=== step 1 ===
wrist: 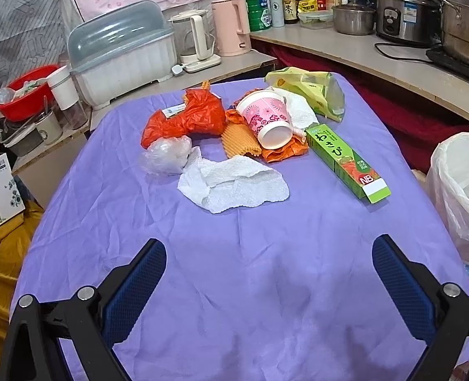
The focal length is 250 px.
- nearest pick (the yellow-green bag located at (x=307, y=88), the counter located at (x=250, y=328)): counter
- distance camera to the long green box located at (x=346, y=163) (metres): 0.329
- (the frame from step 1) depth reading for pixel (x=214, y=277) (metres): 0.281
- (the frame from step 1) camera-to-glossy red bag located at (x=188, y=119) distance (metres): 0.422
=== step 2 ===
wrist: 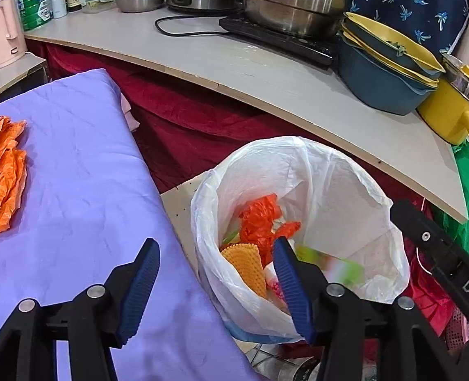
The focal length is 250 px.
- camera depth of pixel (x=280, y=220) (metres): 0.414
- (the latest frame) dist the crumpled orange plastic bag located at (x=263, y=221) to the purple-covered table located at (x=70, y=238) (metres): 0.254
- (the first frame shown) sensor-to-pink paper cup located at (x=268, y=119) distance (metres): 0.358
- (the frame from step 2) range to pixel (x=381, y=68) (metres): 0.340
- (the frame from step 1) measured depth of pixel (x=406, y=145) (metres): 0.598
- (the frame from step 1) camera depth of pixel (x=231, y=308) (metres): 0.252
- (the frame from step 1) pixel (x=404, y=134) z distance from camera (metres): 0.583
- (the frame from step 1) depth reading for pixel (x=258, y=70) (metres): 0.834
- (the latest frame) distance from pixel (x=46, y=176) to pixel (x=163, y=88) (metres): 0.361
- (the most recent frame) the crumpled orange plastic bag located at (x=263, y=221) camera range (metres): 0.359
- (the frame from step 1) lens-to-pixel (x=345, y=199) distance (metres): 0.321
